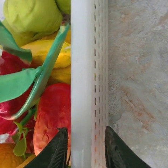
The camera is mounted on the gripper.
Report the horizontal and vertical correction that brings the gripper in line with the white lattice basket at pixel (82,70). Report lengths in m.
Answer: 0.00 to the left, 0.05 up
